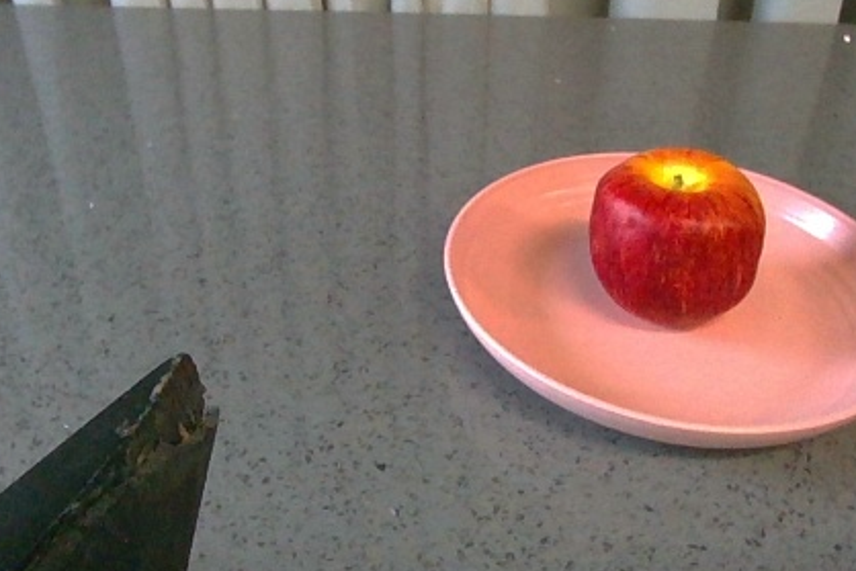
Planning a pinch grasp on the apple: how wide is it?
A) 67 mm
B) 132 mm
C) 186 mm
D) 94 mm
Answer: A) 67 mm
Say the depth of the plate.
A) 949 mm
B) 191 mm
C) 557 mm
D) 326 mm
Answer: D) 326 mm
